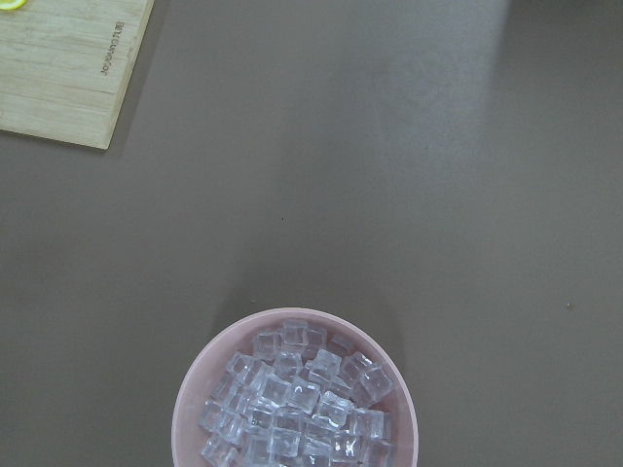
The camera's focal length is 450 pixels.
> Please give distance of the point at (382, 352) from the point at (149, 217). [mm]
306
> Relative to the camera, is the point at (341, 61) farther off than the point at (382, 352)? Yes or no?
yes
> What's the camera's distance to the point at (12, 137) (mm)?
553
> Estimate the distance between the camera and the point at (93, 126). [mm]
525
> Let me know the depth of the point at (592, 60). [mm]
481
